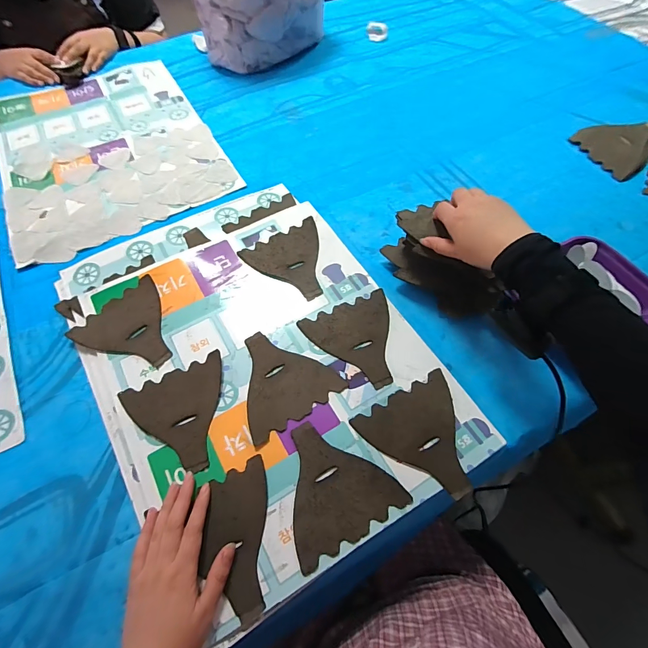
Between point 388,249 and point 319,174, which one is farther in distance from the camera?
point 319,174

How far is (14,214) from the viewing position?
57.7 centimetres

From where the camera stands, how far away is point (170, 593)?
1.022 ft

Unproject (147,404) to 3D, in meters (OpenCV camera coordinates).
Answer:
(-0.219, 0.101, 0.428)

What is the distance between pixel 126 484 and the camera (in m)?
0.388

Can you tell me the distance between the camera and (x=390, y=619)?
37.6cm

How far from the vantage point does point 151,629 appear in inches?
11.71

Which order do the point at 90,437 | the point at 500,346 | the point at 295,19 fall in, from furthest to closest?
the point at 295,19 > the point at 500,346 > the point at 90,437

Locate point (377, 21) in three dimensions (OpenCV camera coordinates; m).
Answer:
(0.142, -0.791, 0.929)

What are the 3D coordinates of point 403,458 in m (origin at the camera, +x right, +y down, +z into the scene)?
(0.092, 0.155, 0.396)

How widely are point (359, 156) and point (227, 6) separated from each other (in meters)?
0.427

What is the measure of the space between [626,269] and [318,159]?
52.5 cm

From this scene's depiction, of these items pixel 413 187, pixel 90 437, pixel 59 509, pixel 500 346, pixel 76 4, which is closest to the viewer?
pixel 59 509

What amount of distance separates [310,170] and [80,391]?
51.2 centimetres

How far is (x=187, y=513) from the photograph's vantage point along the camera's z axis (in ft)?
1.172

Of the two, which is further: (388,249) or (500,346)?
(388,249)

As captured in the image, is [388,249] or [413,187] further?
[413,187]

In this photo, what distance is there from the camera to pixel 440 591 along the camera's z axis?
421 millimetres

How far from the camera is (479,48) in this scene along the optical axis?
33.81 inches

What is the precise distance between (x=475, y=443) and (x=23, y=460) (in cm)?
52.7

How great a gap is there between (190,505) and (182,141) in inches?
25.97

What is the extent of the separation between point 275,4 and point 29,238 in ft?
2.160

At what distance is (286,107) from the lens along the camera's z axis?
0.735 m
